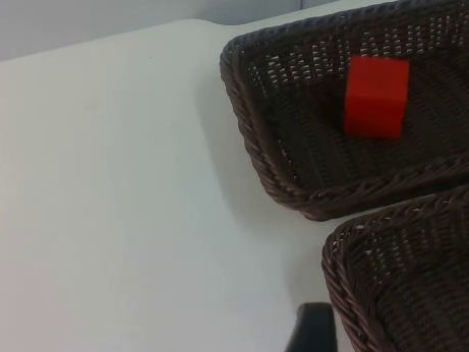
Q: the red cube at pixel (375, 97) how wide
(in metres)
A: 0.050 metres
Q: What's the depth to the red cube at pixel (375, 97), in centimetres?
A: 50.8 centimetres
